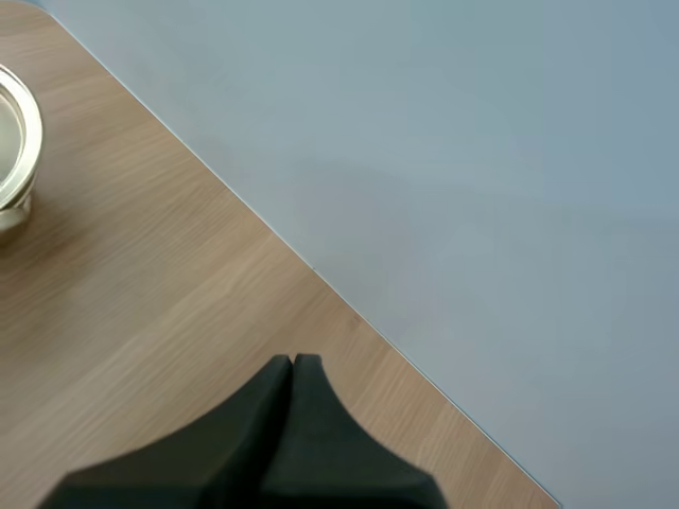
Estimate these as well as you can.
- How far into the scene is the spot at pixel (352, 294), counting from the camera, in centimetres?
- 44.2cm
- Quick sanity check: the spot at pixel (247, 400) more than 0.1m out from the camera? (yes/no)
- no
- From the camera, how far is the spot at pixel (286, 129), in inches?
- 13.7in
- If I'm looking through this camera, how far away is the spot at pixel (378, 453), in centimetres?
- 6.3cm
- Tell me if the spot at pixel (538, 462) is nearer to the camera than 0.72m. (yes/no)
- yes
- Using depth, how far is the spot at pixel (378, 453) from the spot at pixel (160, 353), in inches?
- 13.9in
